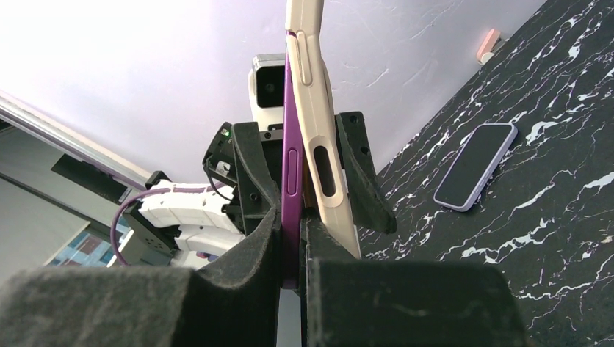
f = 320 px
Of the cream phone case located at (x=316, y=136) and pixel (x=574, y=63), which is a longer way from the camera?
My answer is pixel (x=574, y=63).

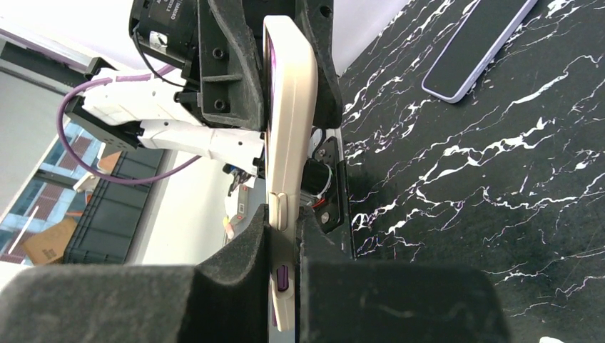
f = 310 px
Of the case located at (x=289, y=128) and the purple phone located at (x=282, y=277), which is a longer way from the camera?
My answer is the purple phone.

